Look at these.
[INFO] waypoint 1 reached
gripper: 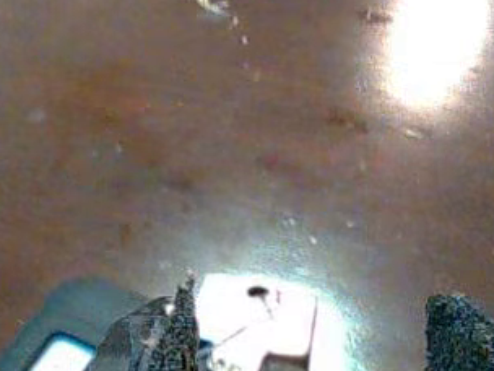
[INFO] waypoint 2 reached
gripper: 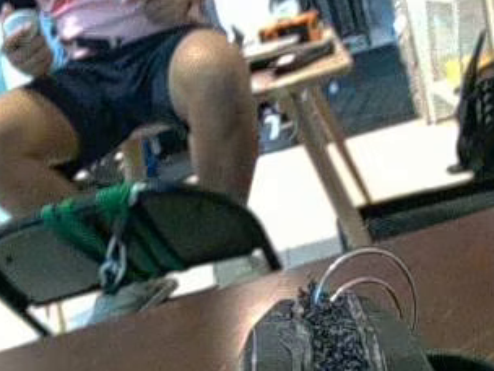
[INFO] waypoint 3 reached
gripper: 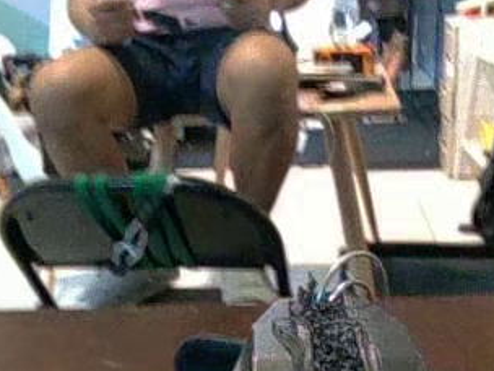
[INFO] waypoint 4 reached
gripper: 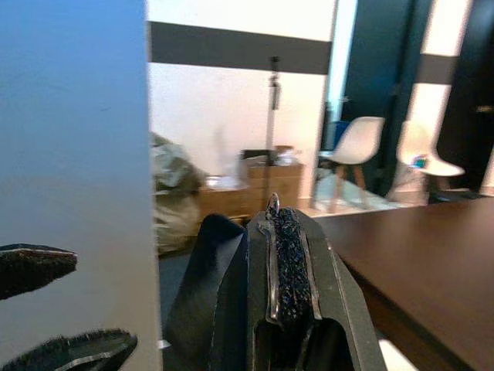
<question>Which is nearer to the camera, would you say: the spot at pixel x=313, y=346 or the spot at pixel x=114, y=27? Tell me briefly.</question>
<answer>The spot at pixel x=313, y=346, it seems.</answer>
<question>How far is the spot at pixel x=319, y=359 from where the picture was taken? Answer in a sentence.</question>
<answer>Its depth is about 6.5 centimetres.</answer>
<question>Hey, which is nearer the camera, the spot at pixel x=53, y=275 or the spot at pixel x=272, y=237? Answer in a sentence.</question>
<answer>The nearer one is the spot at pixel x=272, y=237.</answer>
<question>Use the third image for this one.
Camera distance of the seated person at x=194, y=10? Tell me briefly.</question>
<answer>Maybe 116.3 centimetres.</answer>
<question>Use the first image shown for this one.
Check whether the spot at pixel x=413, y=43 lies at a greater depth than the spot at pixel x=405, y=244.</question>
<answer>Yes</answer>
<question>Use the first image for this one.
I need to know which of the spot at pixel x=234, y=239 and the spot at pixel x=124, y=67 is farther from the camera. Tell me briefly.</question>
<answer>The spot at pixel x=124, y=67, I'd say.</answer>
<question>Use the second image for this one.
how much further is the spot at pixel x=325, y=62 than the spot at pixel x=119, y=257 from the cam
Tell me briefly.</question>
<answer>Roughly 37.4 centimetres.</answer>
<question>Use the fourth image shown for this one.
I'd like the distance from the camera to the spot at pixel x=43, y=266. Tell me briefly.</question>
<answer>Estimated at 16.1 centimetres.</answer>
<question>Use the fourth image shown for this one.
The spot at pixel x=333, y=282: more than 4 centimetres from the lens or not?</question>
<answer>Yes</answer>
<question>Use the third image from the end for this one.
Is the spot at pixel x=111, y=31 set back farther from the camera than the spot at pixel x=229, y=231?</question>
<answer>Yes</answer>
